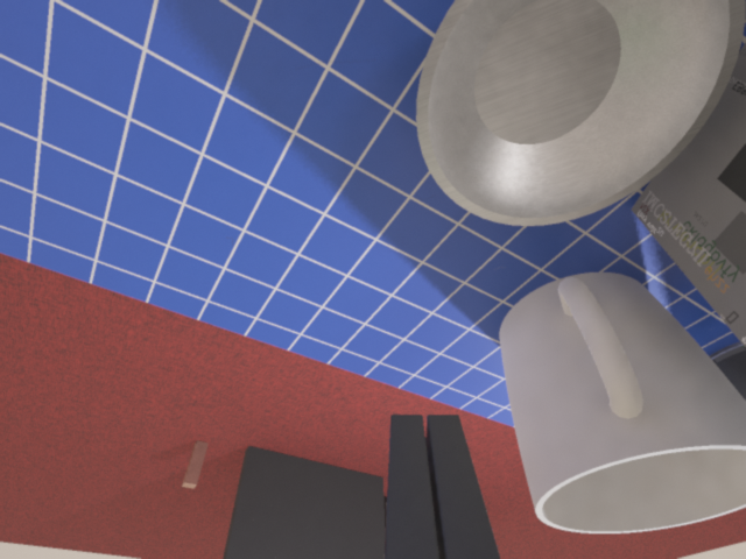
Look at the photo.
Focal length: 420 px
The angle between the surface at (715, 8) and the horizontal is 64 deg.
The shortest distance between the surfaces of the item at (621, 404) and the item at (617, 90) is 1.1 inches.
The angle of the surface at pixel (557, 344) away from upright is 5 deg.
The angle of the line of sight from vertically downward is 43 deg.
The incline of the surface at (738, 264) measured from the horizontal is 90 deg.
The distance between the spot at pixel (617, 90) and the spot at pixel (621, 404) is 4.2 inches.
